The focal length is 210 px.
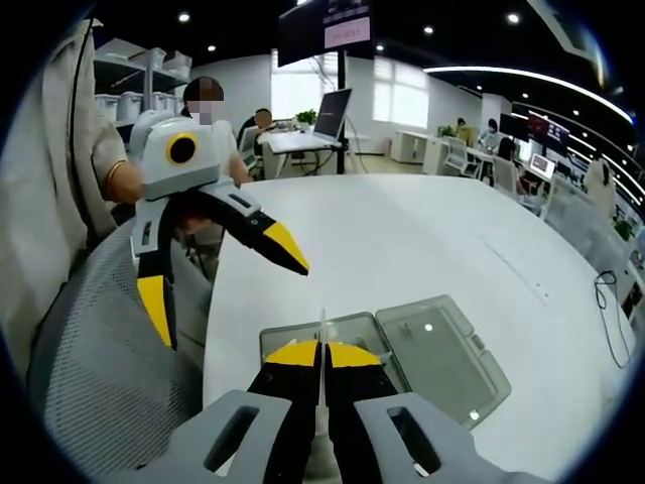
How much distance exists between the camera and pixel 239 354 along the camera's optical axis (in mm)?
212

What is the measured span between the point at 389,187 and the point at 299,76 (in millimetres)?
4575

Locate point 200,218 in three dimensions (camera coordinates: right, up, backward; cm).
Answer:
(-12.5, 2.8, -18.9)

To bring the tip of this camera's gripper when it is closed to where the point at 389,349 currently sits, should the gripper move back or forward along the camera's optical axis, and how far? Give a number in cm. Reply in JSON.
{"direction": "forward", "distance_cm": 5.5}

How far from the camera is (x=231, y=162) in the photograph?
3.396ft

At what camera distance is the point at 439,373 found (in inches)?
6.46

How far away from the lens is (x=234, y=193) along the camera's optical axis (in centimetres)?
18.7

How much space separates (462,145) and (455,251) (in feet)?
10.87

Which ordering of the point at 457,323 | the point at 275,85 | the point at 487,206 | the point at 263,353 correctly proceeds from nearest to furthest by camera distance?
the point at 263,353
the point at 457,323
the point at 487,206
the point at 275,85

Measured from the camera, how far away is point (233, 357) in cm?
20.7

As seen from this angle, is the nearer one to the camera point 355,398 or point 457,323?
point 355,398

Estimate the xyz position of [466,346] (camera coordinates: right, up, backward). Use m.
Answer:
(0.165, -0.116, -0.186)

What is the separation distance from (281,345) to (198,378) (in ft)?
0.61

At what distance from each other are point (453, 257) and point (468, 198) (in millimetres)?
462

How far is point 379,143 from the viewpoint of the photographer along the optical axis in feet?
14.98

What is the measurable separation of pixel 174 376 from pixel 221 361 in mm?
91

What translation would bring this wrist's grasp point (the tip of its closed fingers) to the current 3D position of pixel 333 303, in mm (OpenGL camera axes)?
(9, -15, -156)

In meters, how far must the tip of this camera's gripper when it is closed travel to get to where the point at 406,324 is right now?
0.13

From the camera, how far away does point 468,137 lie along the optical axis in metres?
3.13

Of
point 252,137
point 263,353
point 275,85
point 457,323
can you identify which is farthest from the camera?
point 275,85

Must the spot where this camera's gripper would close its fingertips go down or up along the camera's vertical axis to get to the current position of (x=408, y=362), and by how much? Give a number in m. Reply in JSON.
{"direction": "down", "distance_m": 0.054}

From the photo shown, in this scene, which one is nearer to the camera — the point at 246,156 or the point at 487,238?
the point at 487,238

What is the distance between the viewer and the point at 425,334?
20.5 centimetres

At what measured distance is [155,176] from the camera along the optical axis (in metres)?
0.13

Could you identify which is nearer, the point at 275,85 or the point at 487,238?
the point at 487,238

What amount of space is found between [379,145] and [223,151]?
14.879 ft

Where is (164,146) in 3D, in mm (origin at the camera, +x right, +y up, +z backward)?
(-123, 78, -118)
